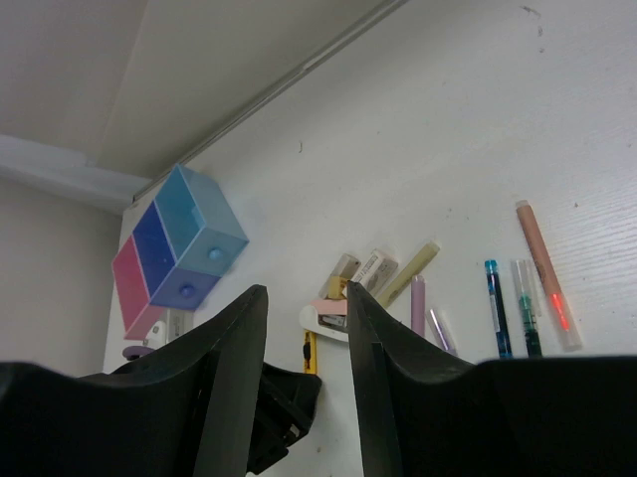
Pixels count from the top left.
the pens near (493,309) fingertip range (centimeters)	22.2
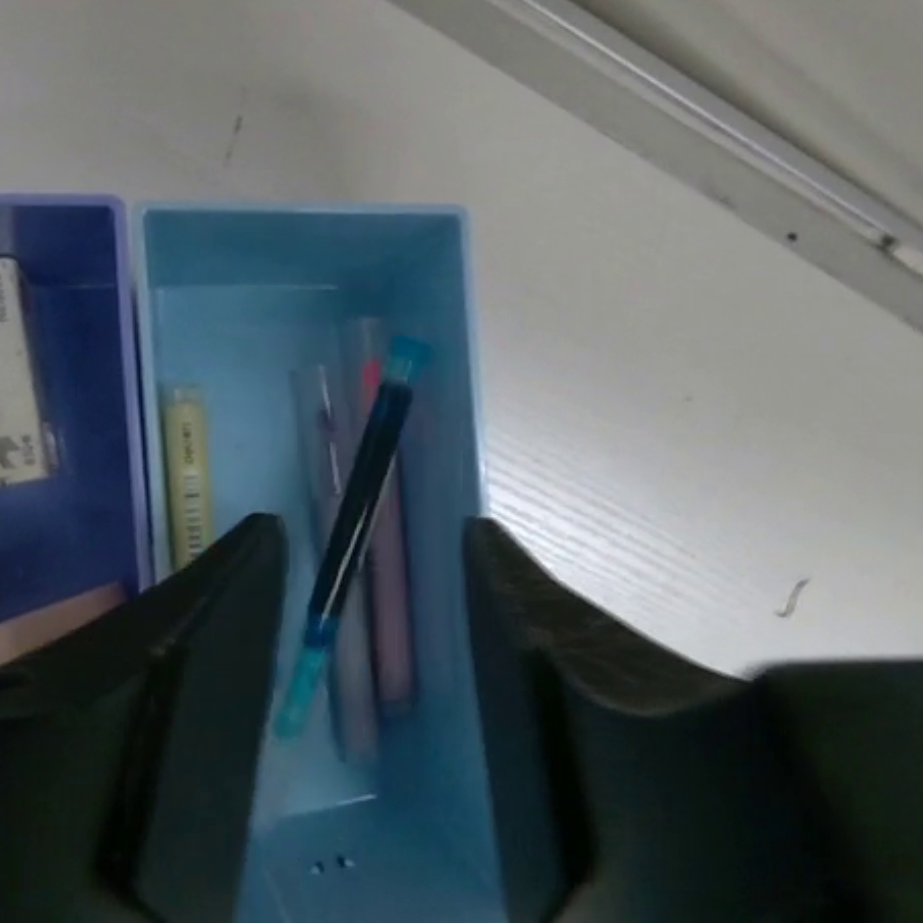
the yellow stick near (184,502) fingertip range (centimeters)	8.7
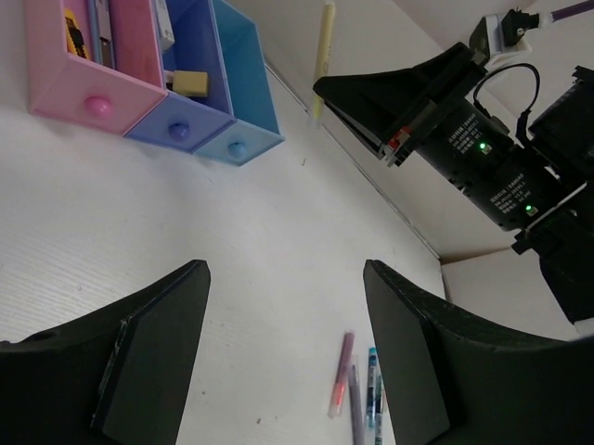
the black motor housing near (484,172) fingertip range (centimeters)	20.9
